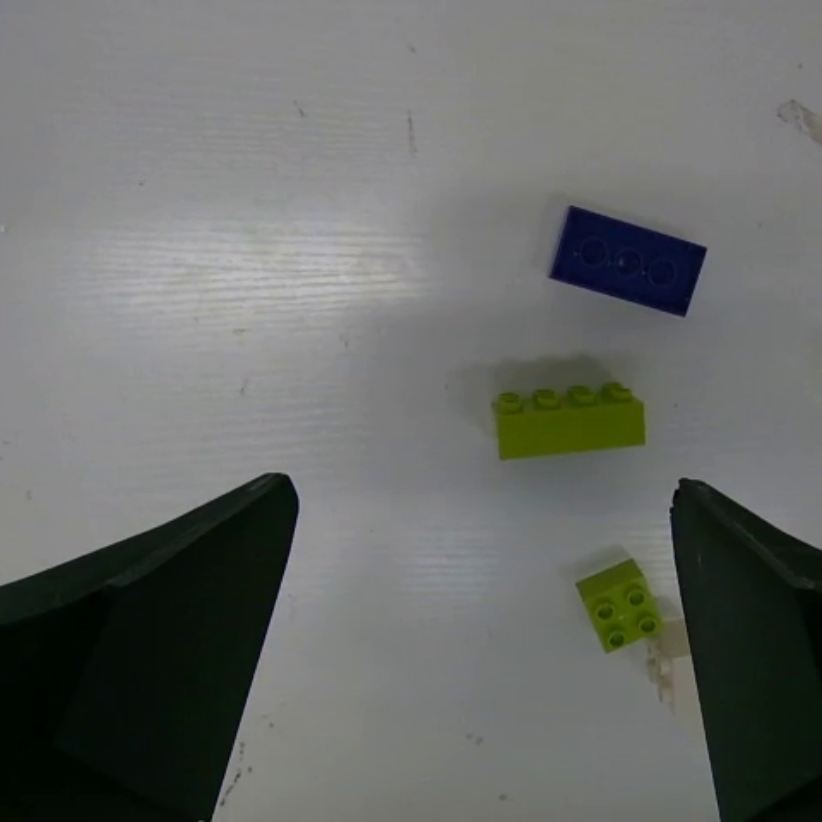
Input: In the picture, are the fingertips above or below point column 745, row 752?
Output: above
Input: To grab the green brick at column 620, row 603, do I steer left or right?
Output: right
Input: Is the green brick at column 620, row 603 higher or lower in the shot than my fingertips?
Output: lower
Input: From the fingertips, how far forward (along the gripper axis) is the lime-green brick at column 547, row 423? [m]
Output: about 0.096 meters
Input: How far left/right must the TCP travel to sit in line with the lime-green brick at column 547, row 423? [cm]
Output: right by 2.5 centimeters
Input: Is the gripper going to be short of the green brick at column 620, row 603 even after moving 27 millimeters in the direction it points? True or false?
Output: true
